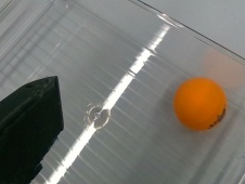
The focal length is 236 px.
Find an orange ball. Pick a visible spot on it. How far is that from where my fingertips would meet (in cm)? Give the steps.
Where the fingertips would meet: pixel (176, 84), depth ≈ 11.4 cm
Orange ball: pixel (199, 103), depth ≈ 16.6 cm
Ahead = object depth − fingertip depth = 16.6 − 11.4 = 5.2 cm
Right of the fingertips ≈ 2.1 cm
Down from the fingertips ≈ 1.6 cm
Straight-line distance = √(ahead² + right² + down²) = √(5.2² + 2.1² + 1.6²) = 5.8 cm
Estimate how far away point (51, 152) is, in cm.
21.0
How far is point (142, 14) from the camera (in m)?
0.245
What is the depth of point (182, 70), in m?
0.221
